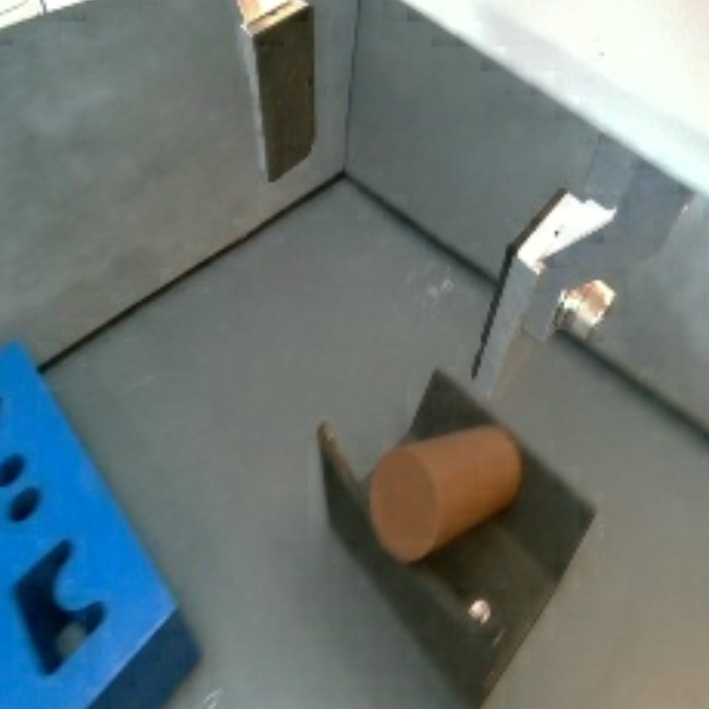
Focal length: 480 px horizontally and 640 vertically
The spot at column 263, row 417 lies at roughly 37.0 cm from the camera.
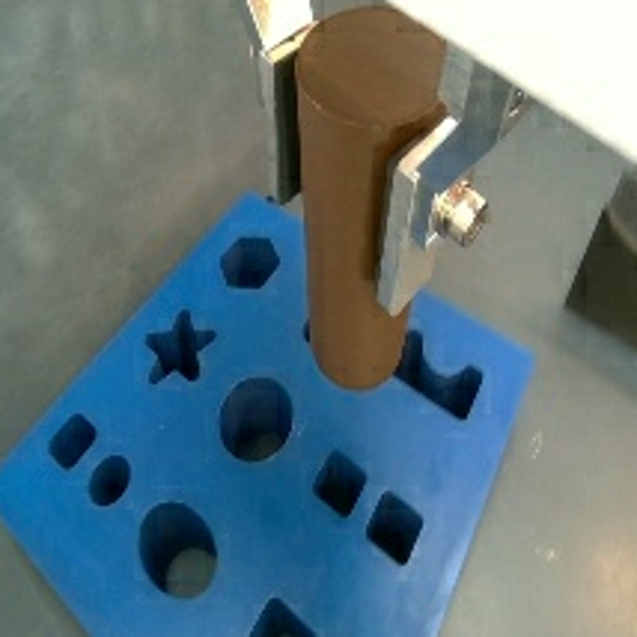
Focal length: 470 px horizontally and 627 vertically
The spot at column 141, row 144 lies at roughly 37.0 cm from the camera.
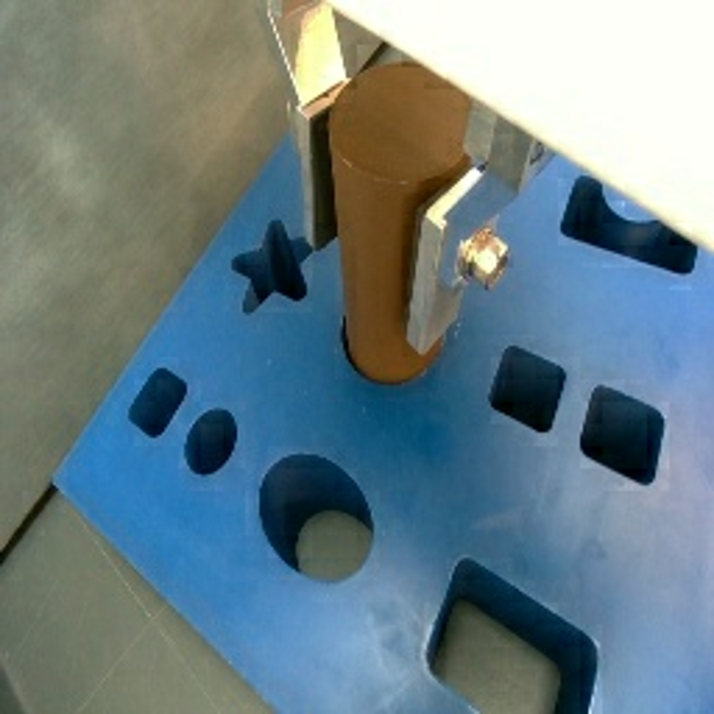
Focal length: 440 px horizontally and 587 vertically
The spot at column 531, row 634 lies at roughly 16.1 cm from the camera.
